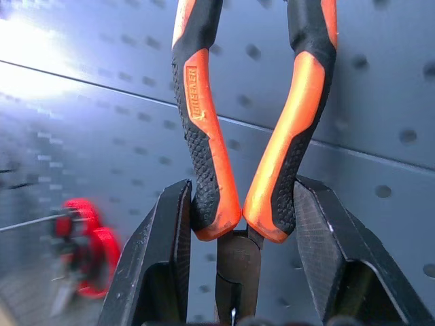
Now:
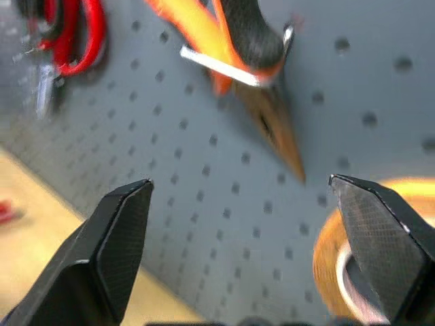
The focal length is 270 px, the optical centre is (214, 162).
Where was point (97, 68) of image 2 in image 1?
hidden
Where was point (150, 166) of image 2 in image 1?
out of view
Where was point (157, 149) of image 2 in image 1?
out of view
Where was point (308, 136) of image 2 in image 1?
out of view
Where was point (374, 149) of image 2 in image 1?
out of view
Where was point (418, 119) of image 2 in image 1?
out of view
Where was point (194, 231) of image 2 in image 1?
out of view
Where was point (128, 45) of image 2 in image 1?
hidden
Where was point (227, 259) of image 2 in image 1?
out of view
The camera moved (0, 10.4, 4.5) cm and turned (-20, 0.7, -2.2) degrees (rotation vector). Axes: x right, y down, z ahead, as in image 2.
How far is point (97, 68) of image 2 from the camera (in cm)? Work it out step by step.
Match in image 1: hidden, so can't triangulate
Depth ≈ 20.6 cm
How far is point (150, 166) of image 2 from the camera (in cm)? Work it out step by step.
Match in image 1: out of view, so can't triangulate
Depth ≈ 22.1 cm
